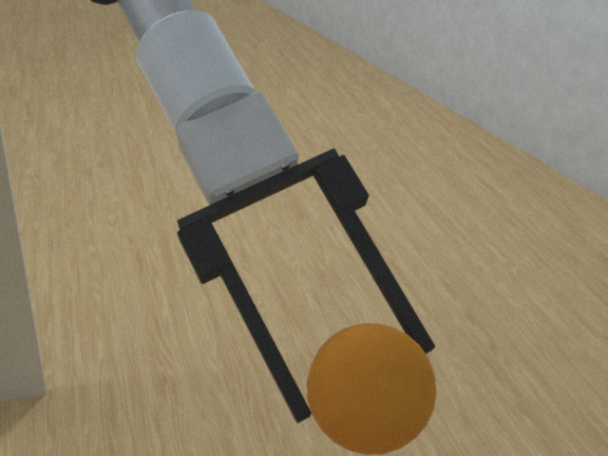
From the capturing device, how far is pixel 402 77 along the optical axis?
12.766 ft

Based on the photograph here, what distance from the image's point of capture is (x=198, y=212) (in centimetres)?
41.3

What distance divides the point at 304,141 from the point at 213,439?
1.700m

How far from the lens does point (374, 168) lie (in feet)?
9.856

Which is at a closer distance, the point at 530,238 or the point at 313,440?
the point at 313,440

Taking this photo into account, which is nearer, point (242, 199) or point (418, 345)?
point (418, 345)

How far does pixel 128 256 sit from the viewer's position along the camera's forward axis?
238.5 cm

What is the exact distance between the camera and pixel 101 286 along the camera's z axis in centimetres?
224.3

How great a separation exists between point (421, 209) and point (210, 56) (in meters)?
2.354

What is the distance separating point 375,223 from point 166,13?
2215mm

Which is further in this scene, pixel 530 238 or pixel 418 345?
pixel 530 238

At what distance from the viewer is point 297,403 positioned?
380 mm

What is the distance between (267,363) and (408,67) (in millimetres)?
3587

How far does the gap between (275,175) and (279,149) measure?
1.5 cm

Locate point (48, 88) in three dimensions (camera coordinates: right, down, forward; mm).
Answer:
(-1207, -658, 3592)

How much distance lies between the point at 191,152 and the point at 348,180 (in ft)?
0.289

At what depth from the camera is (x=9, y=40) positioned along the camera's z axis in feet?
13.758

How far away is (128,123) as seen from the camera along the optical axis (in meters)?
3.277

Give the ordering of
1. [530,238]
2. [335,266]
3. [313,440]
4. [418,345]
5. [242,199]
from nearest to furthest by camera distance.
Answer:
[418,345]
[242,199]
[313,440]
[335,266]
[530,238]

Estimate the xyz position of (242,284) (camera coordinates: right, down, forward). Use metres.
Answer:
(-0.032, 0.030, 0.401)

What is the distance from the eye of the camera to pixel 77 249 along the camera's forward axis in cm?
240.9

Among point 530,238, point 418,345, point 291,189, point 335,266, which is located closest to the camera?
point 418,345

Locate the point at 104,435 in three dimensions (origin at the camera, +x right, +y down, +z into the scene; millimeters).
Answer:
(-457, 477, 1743)
